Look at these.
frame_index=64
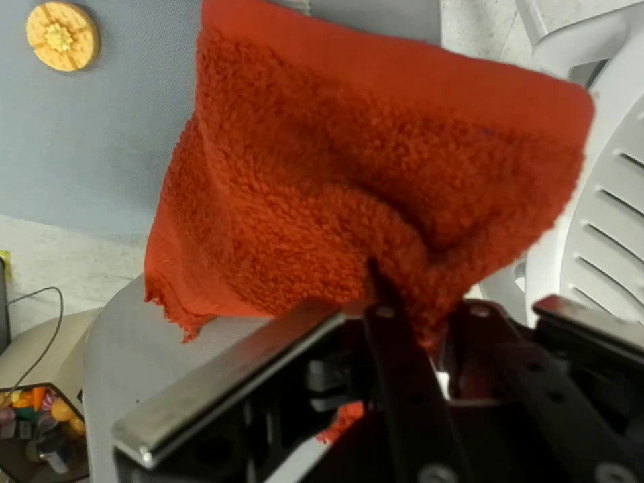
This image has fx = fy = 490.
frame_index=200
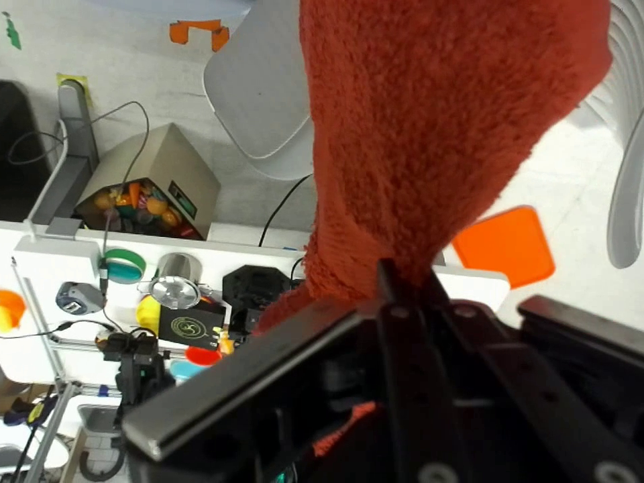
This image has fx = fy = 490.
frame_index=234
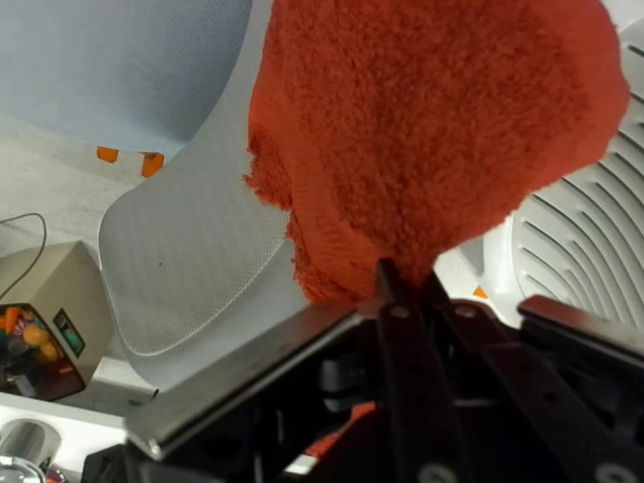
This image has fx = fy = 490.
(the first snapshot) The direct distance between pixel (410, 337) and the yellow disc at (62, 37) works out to 59.0 cm.
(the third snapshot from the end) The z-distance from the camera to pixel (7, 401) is 118.1 cm.
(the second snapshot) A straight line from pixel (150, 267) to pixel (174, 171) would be 49.6 cm long.
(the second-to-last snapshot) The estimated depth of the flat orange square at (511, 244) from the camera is 171.5 cm.
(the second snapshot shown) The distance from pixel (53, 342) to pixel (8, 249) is 30.7 cm.
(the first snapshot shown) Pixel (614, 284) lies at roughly 46.5 cm from the camera.
